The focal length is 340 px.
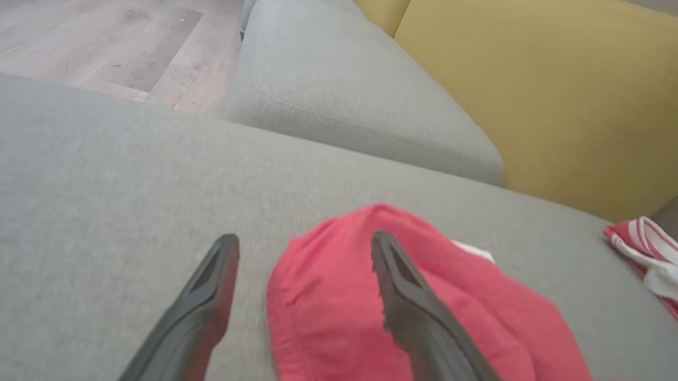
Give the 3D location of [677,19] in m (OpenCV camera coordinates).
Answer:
(0.590, -0.298, 0.636)

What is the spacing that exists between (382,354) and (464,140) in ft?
2.054

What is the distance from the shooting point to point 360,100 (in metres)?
0.653

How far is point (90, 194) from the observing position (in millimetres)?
212

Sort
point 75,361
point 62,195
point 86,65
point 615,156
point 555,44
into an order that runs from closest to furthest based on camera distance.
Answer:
1. point 75,361
2. point 62,195
3. point 615,156
4. point 555,44
5. point 86,65

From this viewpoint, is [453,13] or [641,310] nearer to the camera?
[641,310]

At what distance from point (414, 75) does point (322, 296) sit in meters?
0.861

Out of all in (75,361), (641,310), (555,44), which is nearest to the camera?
(75,361)

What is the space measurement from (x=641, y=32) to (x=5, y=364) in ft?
3.010

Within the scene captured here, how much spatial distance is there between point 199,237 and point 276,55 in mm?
576

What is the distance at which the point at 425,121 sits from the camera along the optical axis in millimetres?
694

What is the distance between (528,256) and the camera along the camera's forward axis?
35.1 centimetres

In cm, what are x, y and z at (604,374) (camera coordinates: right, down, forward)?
(20.2, 14.0, 26.1)

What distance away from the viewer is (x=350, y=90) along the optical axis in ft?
2.177

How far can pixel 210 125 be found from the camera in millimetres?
348

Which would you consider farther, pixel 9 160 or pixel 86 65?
pixel 86 65

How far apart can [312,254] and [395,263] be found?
0.108m

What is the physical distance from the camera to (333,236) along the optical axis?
20.5 centimetres

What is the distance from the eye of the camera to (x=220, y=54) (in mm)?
1619

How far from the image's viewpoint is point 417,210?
1.129ft

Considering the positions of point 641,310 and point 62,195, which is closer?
point 62,195

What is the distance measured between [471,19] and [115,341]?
1.212 metres

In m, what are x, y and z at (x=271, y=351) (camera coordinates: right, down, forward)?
(-0.036, 0.087, 0.176)
